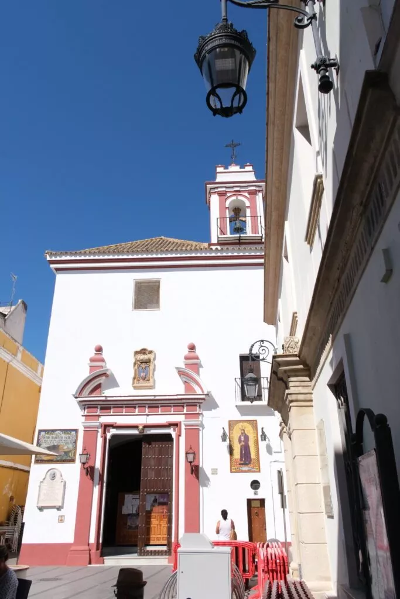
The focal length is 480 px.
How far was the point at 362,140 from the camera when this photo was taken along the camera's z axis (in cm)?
275

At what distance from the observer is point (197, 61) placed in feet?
13.5

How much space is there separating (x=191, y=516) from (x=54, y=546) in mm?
3888

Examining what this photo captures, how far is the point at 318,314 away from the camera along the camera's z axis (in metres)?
5.35

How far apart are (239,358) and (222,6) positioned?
40.5 ft

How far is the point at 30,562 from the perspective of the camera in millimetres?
13312

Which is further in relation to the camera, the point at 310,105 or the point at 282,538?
the point at 282,538

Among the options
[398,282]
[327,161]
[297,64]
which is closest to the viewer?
[398,282]

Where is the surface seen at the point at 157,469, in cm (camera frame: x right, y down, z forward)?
(-128, 509, 1441)

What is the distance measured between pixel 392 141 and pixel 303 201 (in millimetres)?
3671

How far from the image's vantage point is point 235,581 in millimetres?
5617

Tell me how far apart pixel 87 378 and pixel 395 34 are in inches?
547

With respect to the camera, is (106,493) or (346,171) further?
(106,493)

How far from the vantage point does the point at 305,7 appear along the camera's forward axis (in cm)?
468

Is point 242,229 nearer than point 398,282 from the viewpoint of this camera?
No

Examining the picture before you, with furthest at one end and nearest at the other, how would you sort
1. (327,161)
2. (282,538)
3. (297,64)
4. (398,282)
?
(282,538), (297,64), (327,161), (398,282)

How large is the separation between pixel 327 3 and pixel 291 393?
4.92 meters

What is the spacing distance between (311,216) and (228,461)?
401 inches

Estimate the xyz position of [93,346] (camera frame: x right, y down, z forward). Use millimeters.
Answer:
(-3518, 1556, 15906)

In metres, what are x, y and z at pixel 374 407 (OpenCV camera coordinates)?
(1.29, 0.80, 3.57)

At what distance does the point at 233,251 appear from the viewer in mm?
17078

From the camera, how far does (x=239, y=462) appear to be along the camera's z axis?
14031mm

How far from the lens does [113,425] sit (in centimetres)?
1466
